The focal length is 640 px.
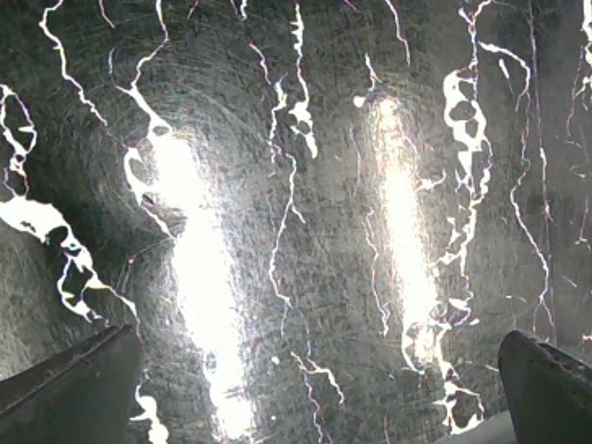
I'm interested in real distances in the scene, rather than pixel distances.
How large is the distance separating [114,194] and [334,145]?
0.10 metres

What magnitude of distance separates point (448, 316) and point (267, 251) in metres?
0.11

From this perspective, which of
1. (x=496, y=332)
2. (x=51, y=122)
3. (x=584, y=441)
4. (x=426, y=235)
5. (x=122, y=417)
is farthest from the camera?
(x=496, y=332)

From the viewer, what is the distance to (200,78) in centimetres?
28.3

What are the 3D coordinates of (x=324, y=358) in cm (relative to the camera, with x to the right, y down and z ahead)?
(1.5, 7.0, 32.0)

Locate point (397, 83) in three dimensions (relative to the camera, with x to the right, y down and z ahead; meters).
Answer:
(0.051, -0.069, 0.320)

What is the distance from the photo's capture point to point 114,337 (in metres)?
0.13

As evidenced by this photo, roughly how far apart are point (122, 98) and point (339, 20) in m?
0.11

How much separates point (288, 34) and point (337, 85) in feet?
0.11

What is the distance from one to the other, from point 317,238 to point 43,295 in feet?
0.41

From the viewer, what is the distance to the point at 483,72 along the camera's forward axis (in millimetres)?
338

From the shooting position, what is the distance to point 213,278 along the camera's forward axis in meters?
0.29

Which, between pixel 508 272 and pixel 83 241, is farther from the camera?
pixel 508 272

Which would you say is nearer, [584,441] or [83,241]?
[584,441]

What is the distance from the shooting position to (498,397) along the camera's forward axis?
1.203ft

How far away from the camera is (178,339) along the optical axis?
0.29 meters

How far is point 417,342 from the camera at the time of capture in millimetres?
340

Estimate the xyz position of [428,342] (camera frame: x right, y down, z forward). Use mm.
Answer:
(73, 66, 343)

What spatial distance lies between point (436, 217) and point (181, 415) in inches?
6.47

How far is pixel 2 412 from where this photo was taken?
0.301 feet

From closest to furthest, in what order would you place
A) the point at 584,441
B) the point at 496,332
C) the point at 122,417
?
the point at 584,441 → the point at 122,417 → the point at 496,332

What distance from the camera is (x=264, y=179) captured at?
0.30 metres

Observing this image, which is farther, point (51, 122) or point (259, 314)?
point (259, 314)
